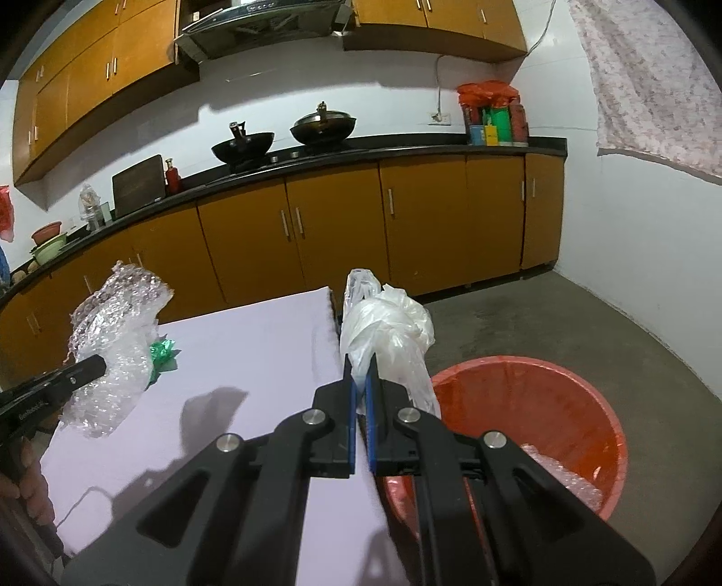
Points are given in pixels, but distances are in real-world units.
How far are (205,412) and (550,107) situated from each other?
199.9 cm

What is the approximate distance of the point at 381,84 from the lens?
1.312m

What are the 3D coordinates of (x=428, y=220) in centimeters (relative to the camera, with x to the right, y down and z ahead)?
(30.5, -32.9, 116.8)

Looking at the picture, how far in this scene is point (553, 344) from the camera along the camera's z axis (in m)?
0.951

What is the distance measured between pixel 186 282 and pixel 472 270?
1.374 metres

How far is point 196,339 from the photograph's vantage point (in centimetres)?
45.8

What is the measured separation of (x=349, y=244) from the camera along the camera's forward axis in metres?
1.152

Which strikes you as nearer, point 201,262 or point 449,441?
point 449,441

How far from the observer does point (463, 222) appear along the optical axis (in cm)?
120.4

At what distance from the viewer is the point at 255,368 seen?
1.224 feet

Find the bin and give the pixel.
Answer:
[608,432]

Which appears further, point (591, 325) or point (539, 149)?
point (539, 149)

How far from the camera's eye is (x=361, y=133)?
1437 millimetres

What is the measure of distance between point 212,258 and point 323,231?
19.30 inches

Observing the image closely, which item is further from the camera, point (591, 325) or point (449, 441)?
point (591, 325)

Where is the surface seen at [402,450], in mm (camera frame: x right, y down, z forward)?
(12, 44, 69)

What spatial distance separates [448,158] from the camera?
1.057 m

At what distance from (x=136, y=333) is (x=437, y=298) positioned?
53.98 inches
